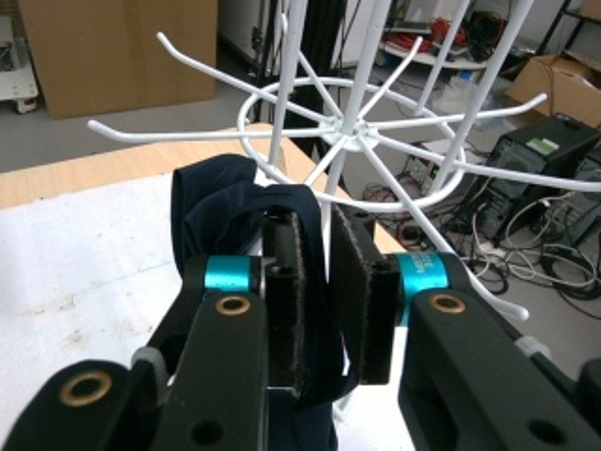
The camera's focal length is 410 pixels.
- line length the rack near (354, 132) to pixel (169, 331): 0.14 meters
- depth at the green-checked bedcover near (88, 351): Not found
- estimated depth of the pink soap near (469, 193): Not found
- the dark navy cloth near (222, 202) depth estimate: 0.13 meters
